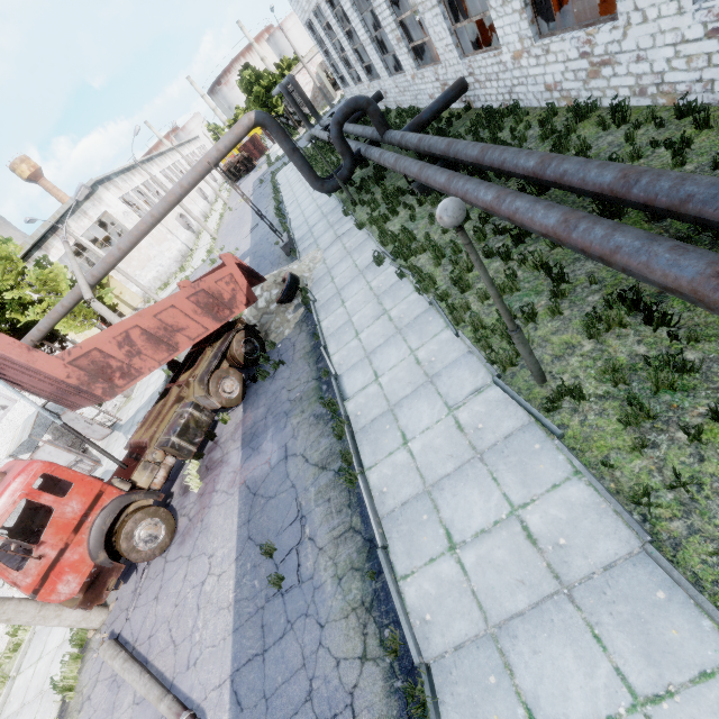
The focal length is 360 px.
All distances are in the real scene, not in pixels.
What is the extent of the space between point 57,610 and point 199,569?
365 centimetres

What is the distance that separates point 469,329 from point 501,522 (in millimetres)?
3851

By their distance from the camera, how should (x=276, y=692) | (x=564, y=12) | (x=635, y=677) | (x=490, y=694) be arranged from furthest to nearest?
(x=564, y=12) → (x=276, y=692) → (x=490, y=694) → (x=635, y=677)

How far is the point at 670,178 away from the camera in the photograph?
5.02 metres

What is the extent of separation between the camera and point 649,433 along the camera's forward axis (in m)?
4.50

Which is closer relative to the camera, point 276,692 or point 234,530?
point 276,692

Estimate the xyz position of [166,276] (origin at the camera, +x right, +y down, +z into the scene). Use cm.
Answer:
(-2040, -874, 3806)

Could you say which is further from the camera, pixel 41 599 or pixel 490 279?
pixel 41 599

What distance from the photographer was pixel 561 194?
8258 millimetres

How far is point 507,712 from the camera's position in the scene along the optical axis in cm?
379

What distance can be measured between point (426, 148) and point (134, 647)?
1574 centimetres

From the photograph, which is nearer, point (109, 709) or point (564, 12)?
point (109, 709)

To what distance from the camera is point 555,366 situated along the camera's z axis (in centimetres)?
580

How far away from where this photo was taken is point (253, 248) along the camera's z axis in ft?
78.1

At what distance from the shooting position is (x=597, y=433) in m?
4.86

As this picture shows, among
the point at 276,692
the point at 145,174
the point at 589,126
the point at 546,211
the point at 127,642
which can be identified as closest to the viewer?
the point at 276,692

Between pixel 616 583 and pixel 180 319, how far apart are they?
35.3 feet

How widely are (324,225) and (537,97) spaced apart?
32.3 ft

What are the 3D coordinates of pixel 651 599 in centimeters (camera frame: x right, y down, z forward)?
(296, 244, 365)

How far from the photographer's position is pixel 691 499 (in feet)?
12.8

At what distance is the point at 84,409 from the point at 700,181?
2403cm

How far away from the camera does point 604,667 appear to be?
3.56 m

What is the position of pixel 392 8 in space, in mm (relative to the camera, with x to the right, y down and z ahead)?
(1440, -15251, 15617)
